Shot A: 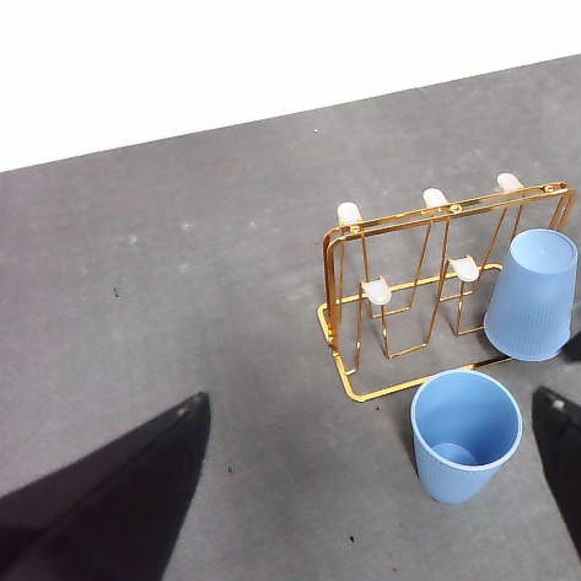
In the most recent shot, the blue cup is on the right.
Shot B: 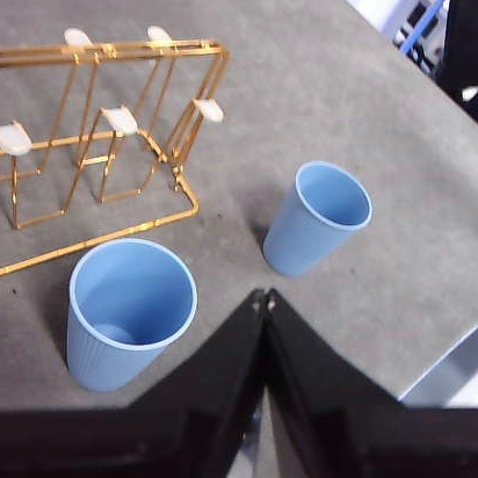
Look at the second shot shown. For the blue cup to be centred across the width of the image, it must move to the right.
